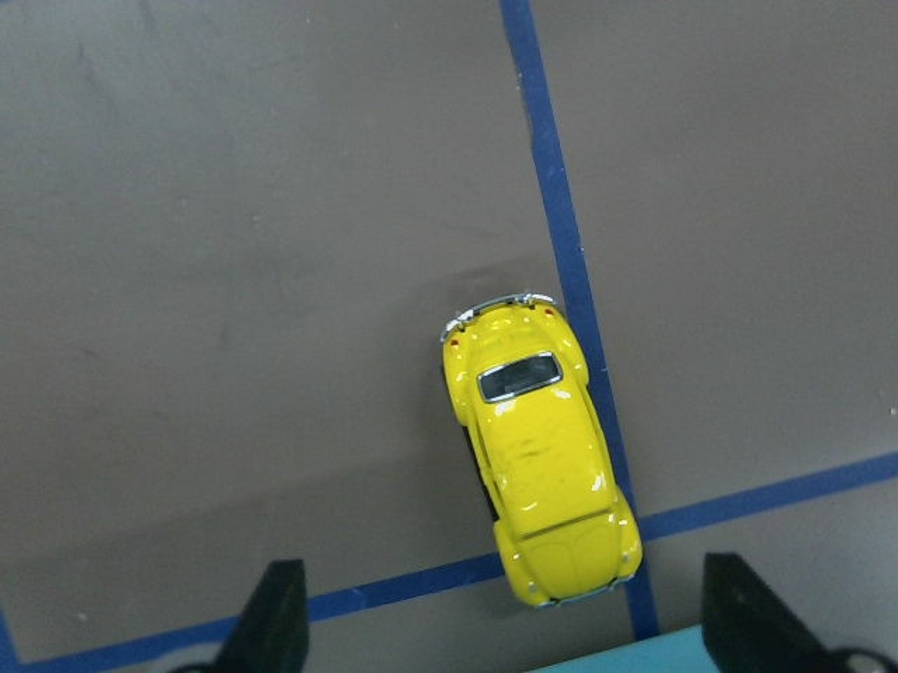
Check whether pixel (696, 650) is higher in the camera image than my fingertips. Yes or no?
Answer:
No.
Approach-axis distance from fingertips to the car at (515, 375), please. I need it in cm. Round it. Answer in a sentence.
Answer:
The gripper's remaining advance to be level with the car at (515, 375) is 5 cm.
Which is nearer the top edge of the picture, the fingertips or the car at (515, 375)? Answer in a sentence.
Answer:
The car at (515, 375) is closer to the top edge than the fingertips.
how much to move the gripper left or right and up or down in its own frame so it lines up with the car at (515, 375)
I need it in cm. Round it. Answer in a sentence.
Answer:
Aligning the claw with the car at (515, 375) in the tool frame takes 1 cm right and 4 cm up.
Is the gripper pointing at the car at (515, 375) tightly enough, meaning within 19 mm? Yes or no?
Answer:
No.
